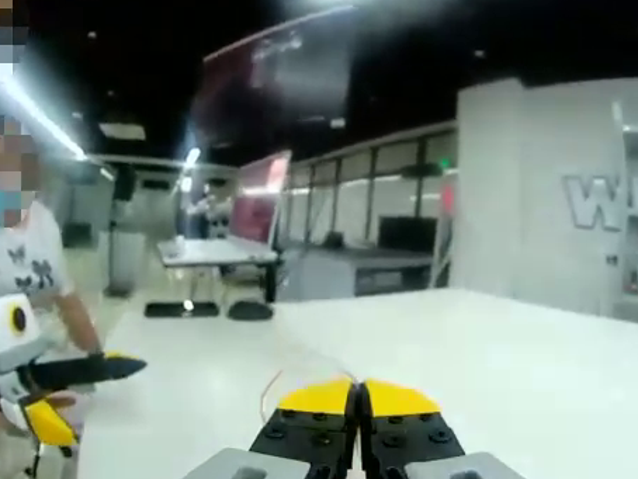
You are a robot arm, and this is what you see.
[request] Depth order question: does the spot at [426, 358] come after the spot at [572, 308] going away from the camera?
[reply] No.
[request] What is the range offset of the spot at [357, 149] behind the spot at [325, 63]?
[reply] 4.18 m.
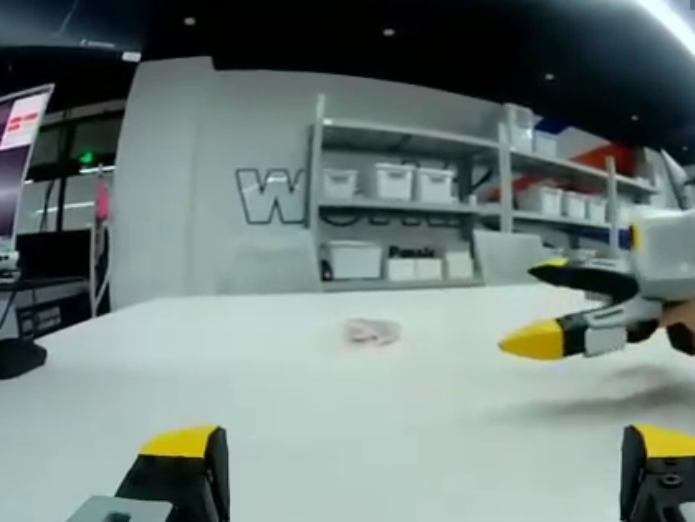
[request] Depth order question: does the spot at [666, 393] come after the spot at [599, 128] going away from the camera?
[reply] No.
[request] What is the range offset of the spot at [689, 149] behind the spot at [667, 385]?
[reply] 2.88 m.
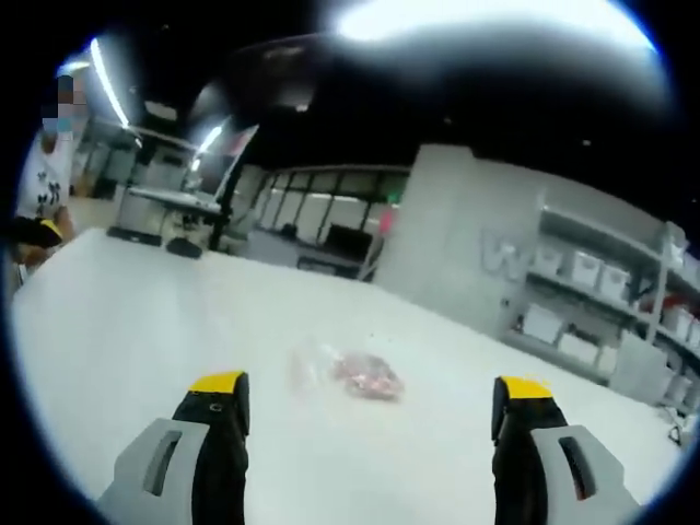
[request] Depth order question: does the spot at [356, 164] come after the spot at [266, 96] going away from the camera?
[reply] Yes.
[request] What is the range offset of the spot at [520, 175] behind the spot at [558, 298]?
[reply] 0.37 m.
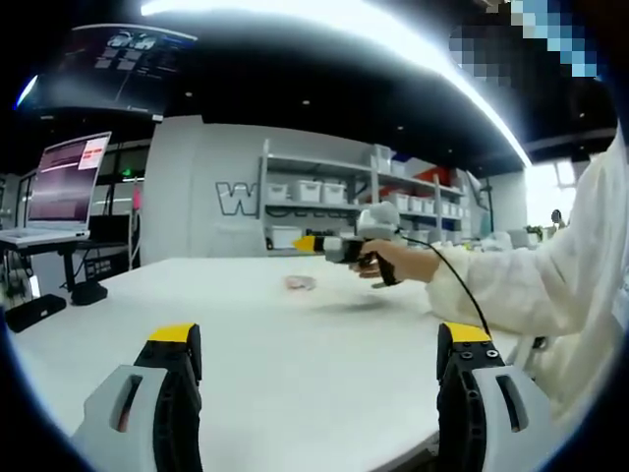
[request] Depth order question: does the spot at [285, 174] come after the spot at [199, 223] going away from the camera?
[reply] Yes.
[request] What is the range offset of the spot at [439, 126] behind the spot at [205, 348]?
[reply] 2.55 m.
